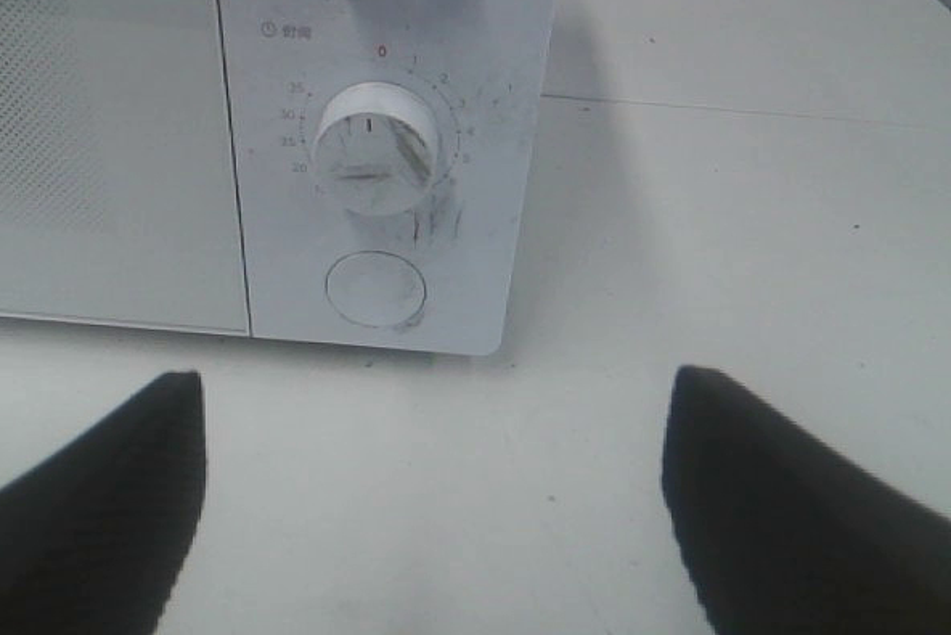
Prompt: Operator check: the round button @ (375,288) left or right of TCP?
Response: Left

